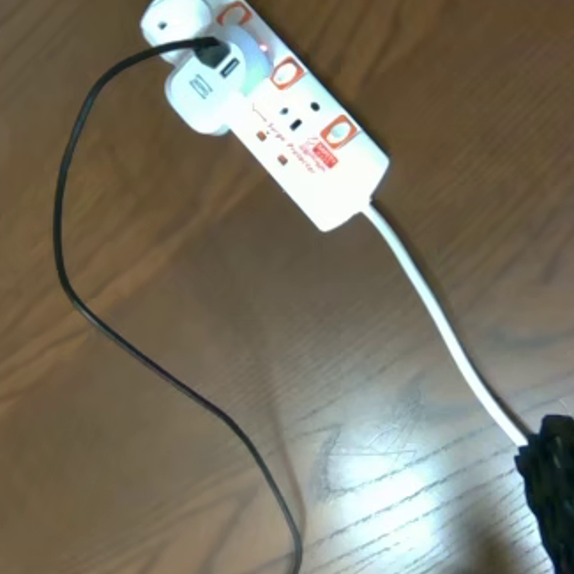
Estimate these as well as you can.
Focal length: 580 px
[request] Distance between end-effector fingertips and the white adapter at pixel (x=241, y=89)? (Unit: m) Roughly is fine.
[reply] 0.31m.
